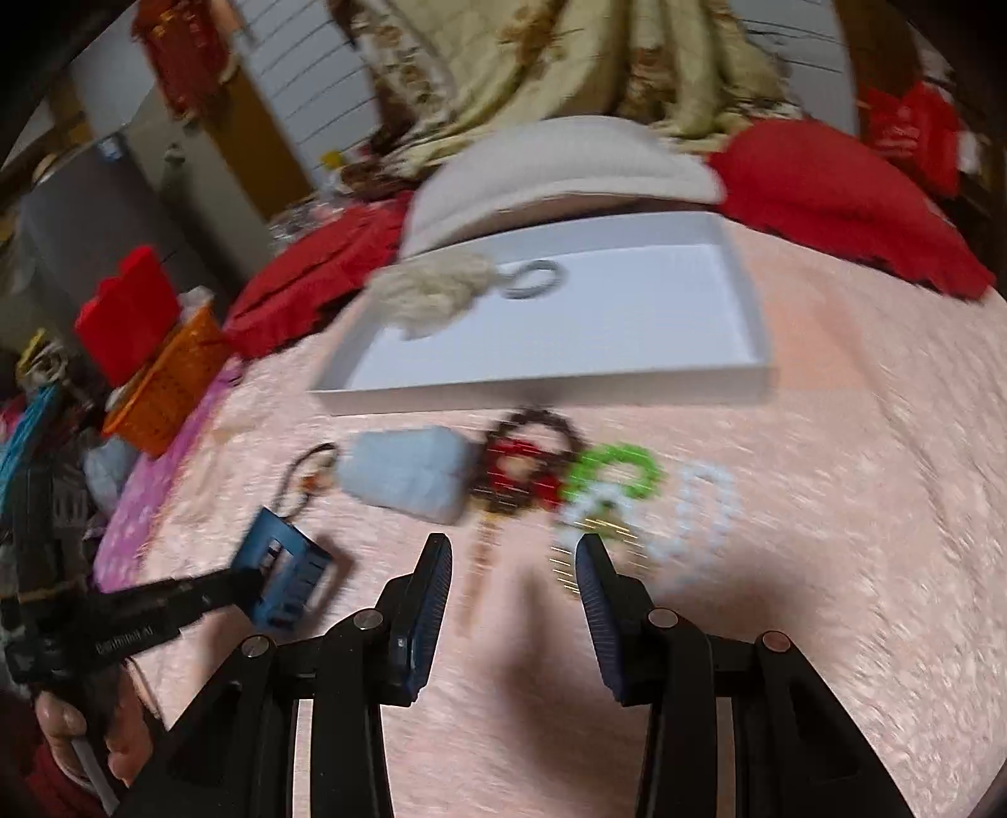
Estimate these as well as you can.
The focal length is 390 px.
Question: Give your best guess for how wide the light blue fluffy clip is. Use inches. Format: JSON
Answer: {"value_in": 1.8}

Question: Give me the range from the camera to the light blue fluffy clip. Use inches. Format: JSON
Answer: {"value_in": 7.7}

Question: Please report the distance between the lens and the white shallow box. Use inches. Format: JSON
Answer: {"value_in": 9.9}

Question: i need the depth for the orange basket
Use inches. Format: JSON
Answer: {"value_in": 19.7}

